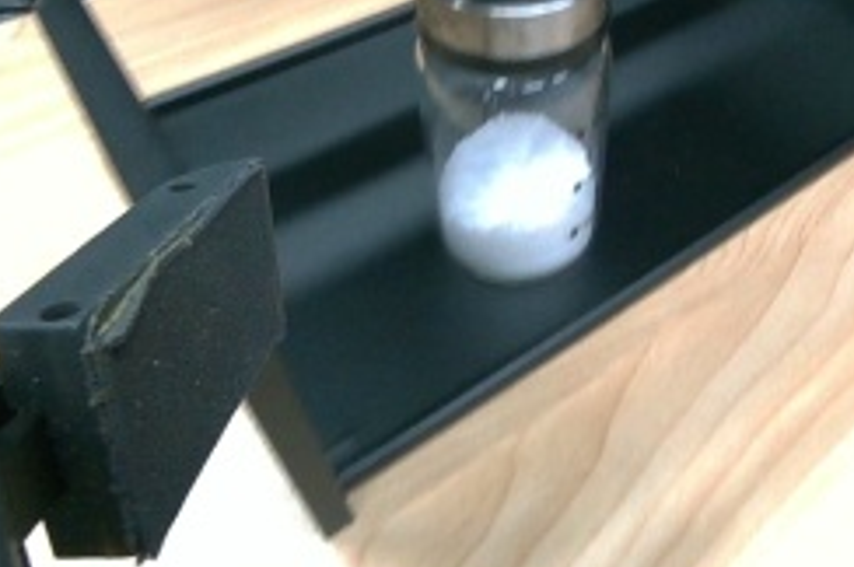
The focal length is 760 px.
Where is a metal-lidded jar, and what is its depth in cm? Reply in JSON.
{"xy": [512, 96], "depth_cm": 21.4}
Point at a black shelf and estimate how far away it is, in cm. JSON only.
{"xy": [771, 36], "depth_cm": 37.2}
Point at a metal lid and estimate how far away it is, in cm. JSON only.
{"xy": [516, 1], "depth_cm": 19.7}
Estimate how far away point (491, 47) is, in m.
0.202
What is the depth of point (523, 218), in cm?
24.6
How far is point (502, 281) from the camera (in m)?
0.267
